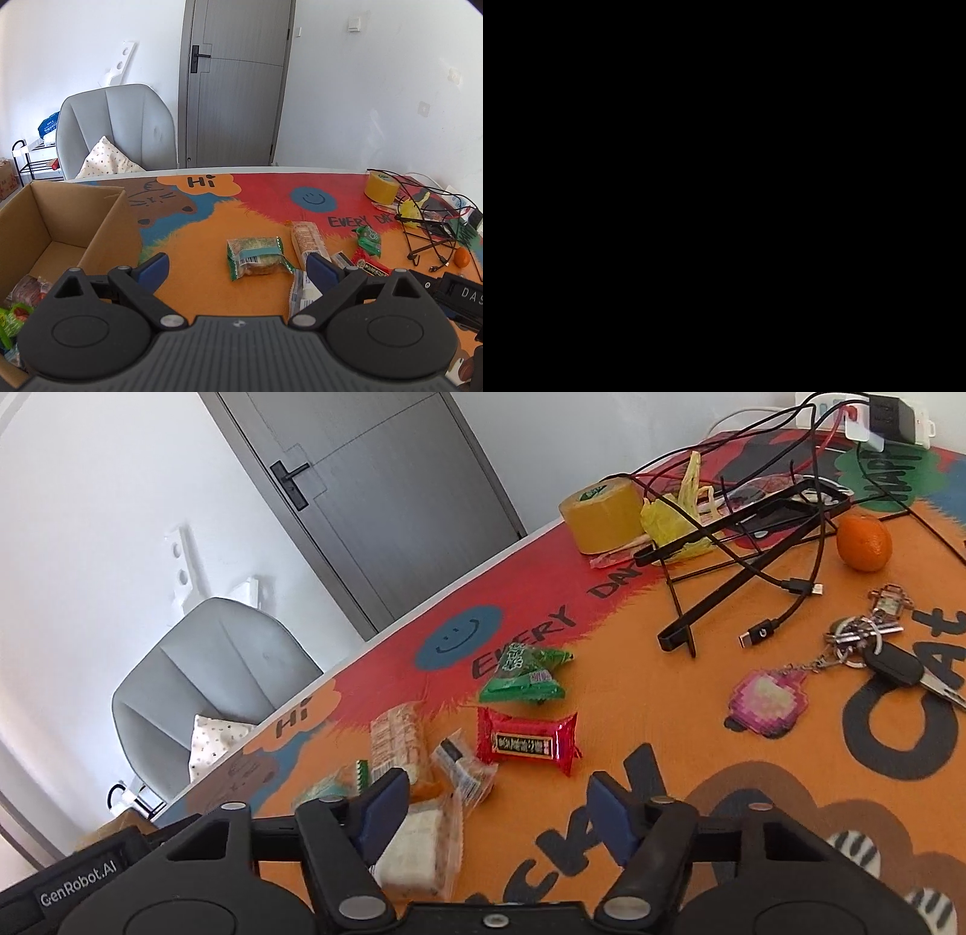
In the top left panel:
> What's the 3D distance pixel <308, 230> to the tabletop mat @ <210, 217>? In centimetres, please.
14.2
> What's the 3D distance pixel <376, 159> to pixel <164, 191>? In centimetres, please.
88.5
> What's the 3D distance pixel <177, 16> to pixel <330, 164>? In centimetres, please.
149.4
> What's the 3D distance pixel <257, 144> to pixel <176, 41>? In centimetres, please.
110.9
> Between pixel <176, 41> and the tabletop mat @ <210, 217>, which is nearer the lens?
tabletop mat @ <210, 217>
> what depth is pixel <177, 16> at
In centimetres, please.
117.4
